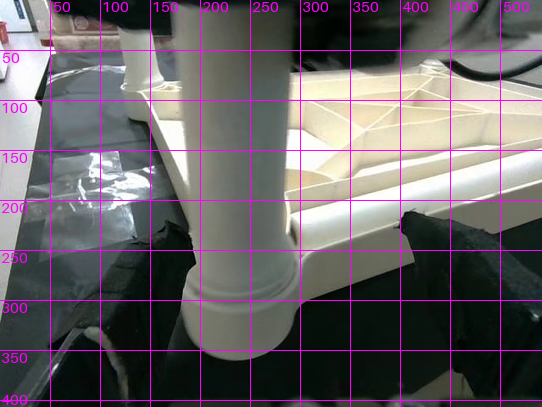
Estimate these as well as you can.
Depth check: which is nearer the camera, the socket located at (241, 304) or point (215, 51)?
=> It looks like point (215, 51) is nearer.
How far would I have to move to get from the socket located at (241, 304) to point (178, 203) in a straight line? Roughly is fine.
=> Just about 5 inches.
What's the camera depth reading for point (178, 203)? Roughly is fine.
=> Close to 10 inches.
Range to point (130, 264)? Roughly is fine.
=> Close to 3 inches.
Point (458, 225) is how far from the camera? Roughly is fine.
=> About 3 inches from the camera.
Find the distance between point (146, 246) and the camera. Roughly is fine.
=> Estimated at 3 inches.
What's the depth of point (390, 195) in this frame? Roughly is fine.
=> It's roughly 6 inches from the lens.
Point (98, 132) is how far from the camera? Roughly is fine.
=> The depth is 14 inches.
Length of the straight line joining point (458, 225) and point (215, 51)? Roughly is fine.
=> Just about 3 inches.
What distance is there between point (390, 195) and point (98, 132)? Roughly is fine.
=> My estimate is 12 inches.
